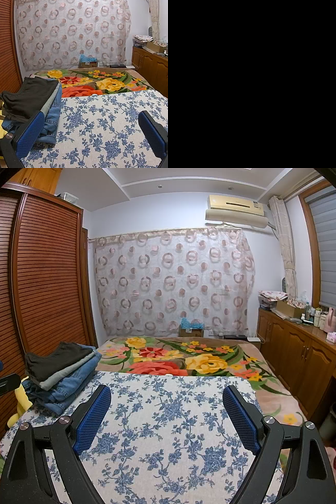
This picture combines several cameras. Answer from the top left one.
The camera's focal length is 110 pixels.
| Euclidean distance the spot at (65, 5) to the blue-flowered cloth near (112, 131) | 214.0 centimeters |
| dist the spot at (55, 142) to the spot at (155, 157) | 30.3 centimeters |
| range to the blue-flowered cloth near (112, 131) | 34.2 centimeters |
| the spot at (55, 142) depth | 29.9 centimeters |
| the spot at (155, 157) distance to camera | 22.8 centimeters |
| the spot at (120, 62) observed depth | 223.6 centimeters |
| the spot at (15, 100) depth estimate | 27.7 centimeters |
